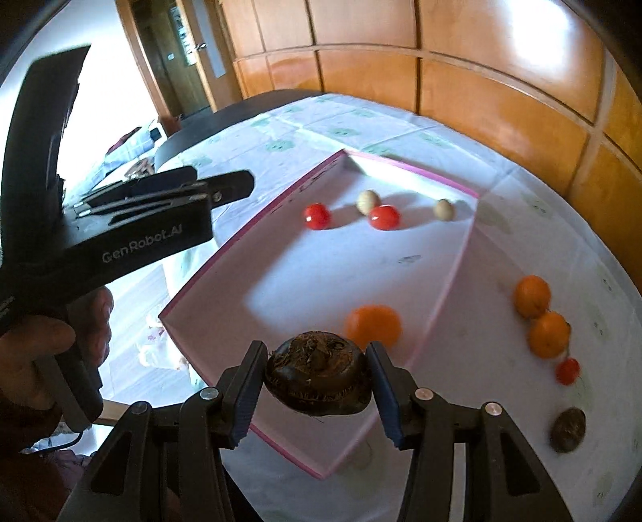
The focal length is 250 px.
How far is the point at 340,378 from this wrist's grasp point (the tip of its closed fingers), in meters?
0.036

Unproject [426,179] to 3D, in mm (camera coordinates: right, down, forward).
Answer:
(128, -117, 250)

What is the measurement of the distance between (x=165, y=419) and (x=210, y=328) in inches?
5.93

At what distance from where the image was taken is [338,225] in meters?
0.252

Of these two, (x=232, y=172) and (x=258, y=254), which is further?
(x=258, y=254)

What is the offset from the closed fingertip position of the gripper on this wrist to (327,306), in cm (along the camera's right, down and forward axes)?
(0.8, -1.5, 7.5)

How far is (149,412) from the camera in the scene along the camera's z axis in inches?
2.39

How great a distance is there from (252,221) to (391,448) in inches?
9.13

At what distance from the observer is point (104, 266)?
0.208 ft

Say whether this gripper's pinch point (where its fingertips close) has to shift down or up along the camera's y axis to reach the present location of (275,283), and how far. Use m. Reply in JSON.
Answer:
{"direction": "up", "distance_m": 0.033}

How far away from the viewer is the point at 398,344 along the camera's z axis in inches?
6.97

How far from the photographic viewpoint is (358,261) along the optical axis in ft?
0.735

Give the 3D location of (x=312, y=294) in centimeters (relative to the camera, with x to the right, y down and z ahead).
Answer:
(-0.3, 1.2, 21.2)

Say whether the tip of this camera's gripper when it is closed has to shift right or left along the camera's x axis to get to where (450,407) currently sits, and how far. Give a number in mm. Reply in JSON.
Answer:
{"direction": "right", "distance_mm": 43}

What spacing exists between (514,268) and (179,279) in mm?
368

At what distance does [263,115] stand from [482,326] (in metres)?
0.652

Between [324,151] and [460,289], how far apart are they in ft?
0.956

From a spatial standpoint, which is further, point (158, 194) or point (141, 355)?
point (141, 355)

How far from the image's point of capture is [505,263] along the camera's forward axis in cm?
20.2

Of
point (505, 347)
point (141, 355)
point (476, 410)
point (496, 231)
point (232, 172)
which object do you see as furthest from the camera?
point (141, 355)

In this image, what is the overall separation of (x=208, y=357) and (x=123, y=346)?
1012 mm

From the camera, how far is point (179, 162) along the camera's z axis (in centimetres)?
45.5

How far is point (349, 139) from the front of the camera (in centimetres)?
36.8

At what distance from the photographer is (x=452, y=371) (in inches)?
6.34

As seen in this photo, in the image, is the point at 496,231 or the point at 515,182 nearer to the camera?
the point at 496,231

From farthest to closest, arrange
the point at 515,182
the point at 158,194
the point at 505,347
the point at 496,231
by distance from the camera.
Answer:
the point at 515,182 > the point at 496,231 > the point at 505,347 > the point at 158,194

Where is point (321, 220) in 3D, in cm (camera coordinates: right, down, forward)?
(0.5, -5.8, 23.7)
